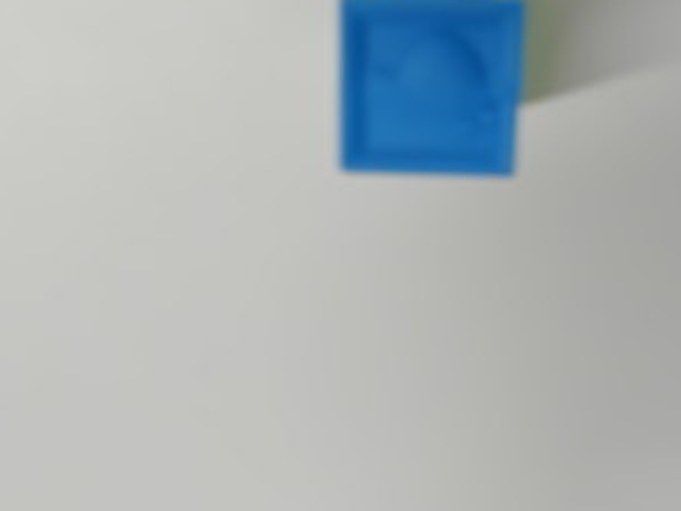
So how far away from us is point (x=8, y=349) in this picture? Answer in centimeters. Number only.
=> 49.4
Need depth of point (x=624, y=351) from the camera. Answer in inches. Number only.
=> 18.5
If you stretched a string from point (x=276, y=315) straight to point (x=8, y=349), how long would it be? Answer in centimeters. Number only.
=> 11.2
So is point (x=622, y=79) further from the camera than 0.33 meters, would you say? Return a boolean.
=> True
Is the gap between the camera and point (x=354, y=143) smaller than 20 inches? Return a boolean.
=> True
